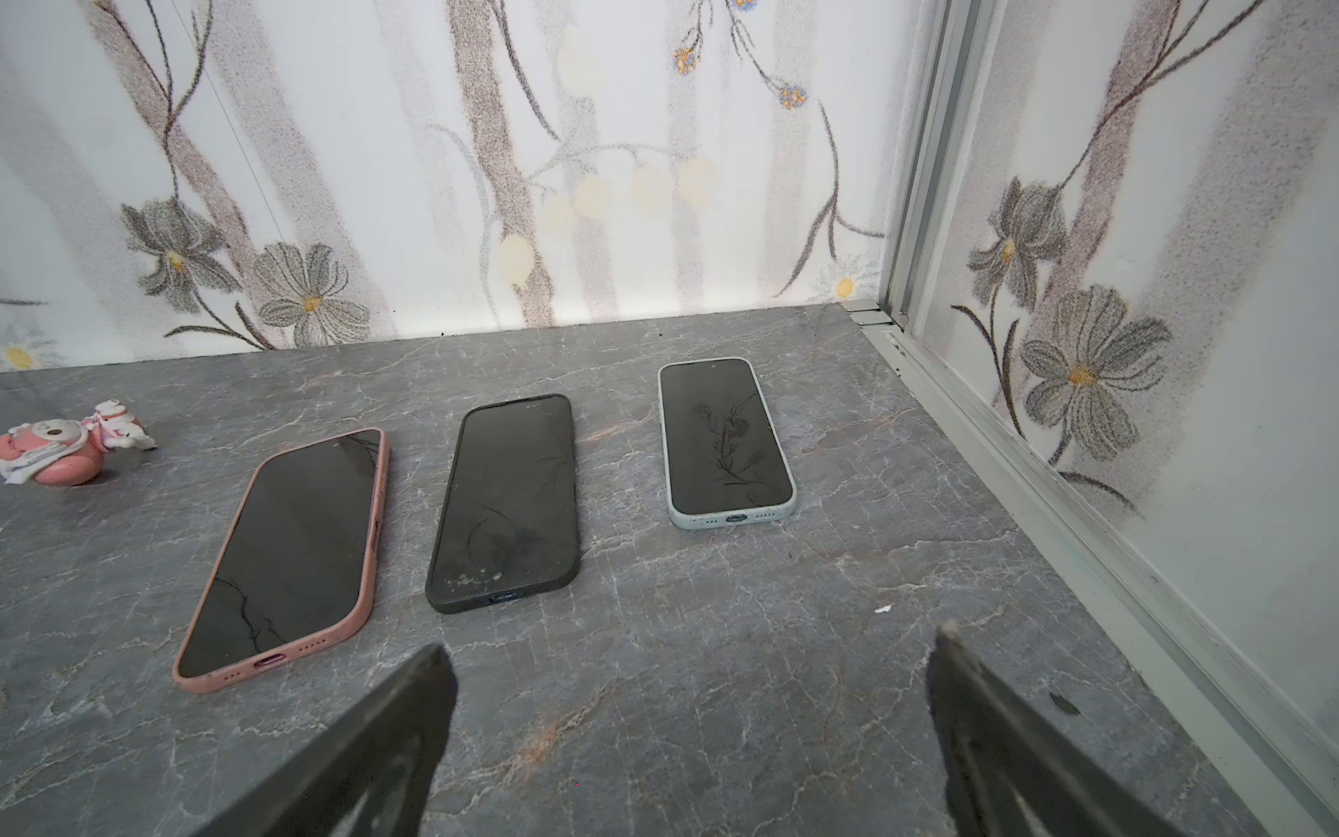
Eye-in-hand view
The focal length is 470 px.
Operator: Could you tell me whether the black phone at pixel (x=508, y=499) would fit into a gap 2 inches wide? Reply YES or NO.
Robot: NO
Operator: How far are the pink-edged phone at pixel (x=286, y=552) and the pale-edged phone at pixel (x=727, y=441) from each other?
Robot: 9.9 inches
Operator: How far does the camera sit from the pink-edged phone at pixel (x=286, y=552)?
Robot: 9.9 inches
